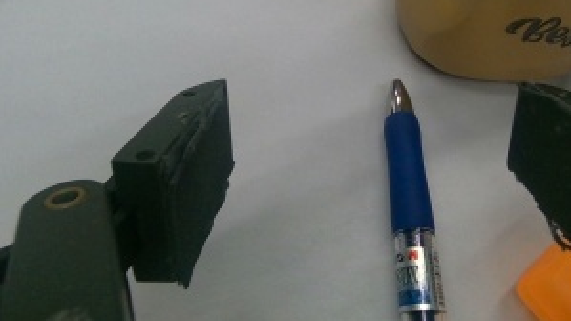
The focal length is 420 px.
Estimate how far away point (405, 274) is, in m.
0.11
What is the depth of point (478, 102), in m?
0.16
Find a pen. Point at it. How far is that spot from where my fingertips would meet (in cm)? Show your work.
Where the fingertips would meet: at (363, 128), depth ≈ 11.4 cm
Pen: at (422, 306), depth ≈ 10.3 cm
Forward = object depth - fingertip depth = 10.3 - 11.4 = -1.1 cm
Right of the fingertips ≈ 1.4 cm
Down from the fingertips ≈ 4.4 cm
Total distance = √(forward² + right² + down²) = √((-1.1)² + 1.4² + 4.4²) = 4.7 cm
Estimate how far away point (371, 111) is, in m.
0.15
